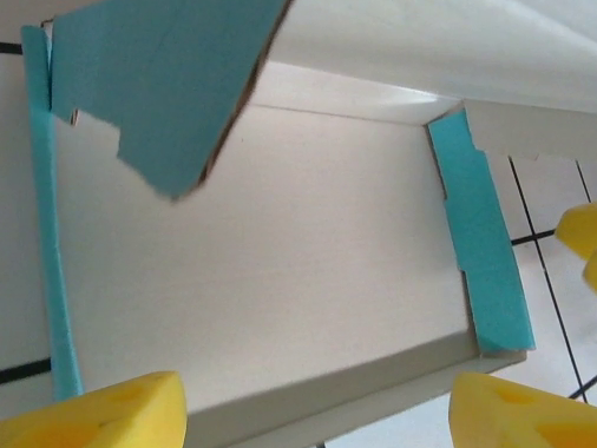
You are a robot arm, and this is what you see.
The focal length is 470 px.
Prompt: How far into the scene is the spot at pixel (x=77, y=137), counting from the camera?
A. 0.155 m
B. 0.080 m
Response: A

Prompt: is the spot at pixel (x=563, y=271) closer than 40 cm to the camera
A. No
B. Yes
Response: B

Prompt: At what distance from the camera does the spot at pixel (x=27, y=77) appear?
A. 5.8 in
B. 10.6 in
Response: A

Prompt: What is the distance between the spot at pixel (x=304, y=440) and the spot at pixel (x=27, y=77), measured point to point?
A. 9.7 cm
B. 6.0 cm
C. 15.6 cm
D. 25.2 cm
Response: C

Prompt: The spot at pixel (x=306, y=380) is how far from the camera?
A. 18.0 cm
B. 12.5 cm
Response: A

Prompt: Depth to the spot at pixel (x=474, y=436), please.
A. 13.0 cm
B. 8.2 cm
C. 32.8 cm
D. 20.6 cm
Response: B

